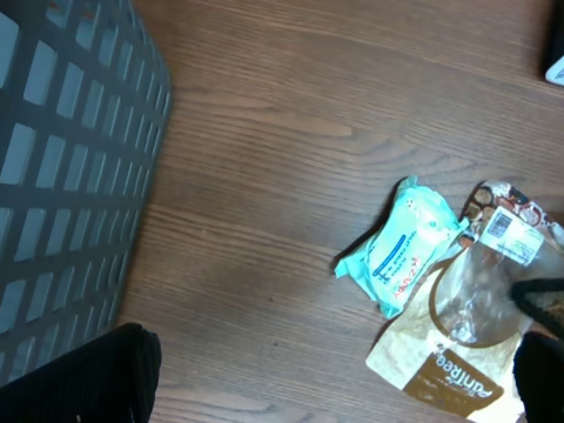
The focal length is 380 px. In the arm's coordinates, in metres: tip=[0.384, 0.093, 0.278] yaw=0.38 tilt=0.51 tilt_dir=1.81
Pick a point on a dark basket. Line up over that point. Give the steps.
Dark basket: at (38, 153)
Where the gripper would land: (310, 260)
Offset right in the picture ≈ -0.135 m
Offset up in the picture ≈ 0.065 m
Picture right, in the arm's axes = (cos(yaw), sin(yaw)) = (cos(0.38), sin(0.38)) = (0.929, 0.371)
Picture up, in the arm's axes = (-sin(yaw), cos(yaw)) = (-0.371, 0.929)
Move = offset right × picture right + offset up × picture up = -0.135 × (0.929, 0.371) + 0.065 × (-0.371, 0.929) = (-0.150, 0.010) m
New position = tip + move = (0.384, 0.093) + (-0.150, 0.010) = (0.234, 0.103) m
Distance to move = √((-0.150)² + 0.010²) = 0.150 m
Already lined up (within 0.02 m)? 0.150 ≥ 0.02, so no
